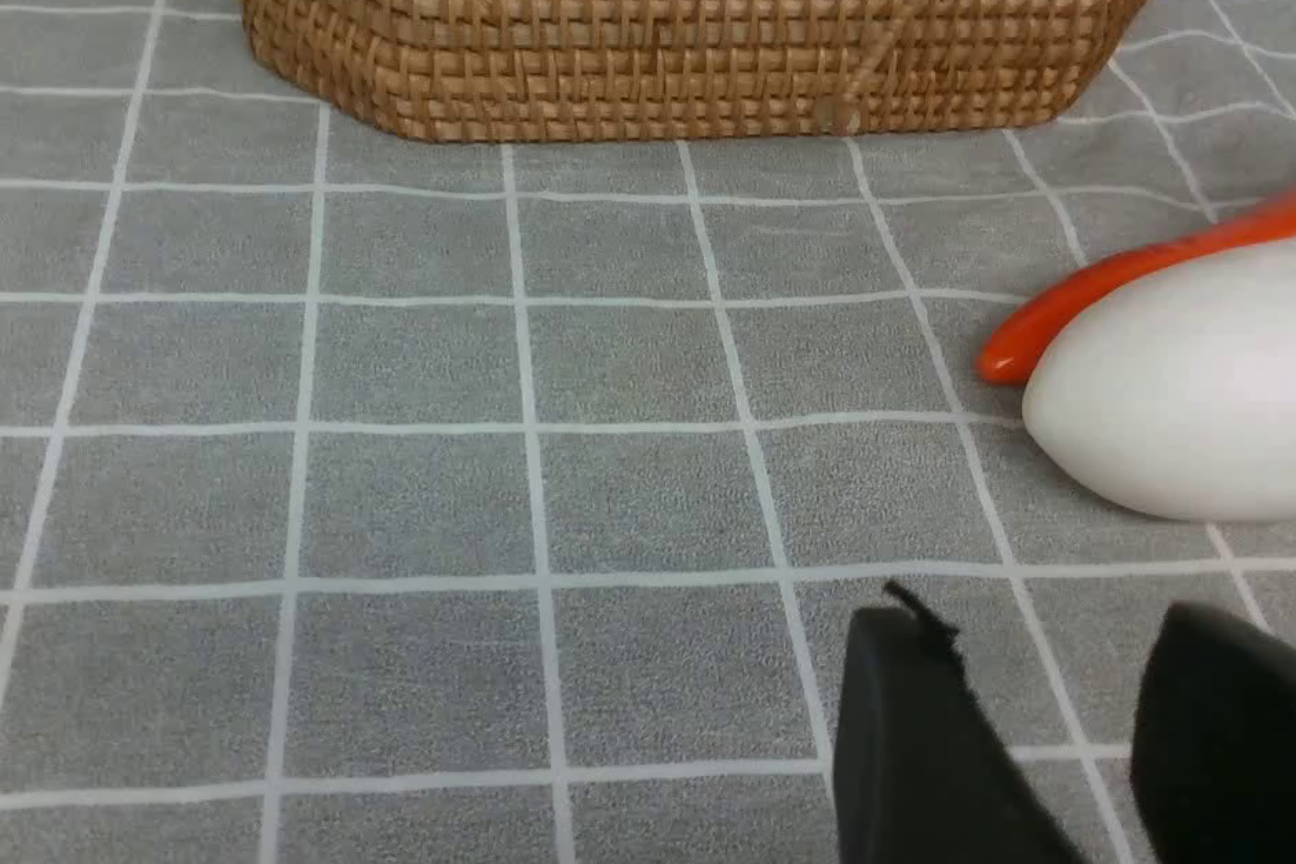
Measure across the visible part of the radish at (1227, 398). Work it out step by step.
True span ≈ 5.5 cm
Opposite edges: (1227, 251), (1227, 521)
Span in pixels = 521 - 251 = 270 px
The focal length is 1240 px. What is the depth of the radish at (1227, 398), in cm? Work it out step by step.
Distance from the camera = focal length × true span / span in pixels = 1240 × 5.5 / 270 = 25.3 cm
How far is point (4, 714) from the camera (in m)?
0.213
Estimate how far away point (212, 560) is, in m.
0.238
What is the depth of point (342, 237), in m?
0.302
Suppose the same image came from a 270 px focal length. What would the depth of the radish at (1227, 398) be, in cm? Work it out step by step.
Distance from the camera = focal length × true span / span in pixels = 270 × 5.5 / 270 = 5.5 cm
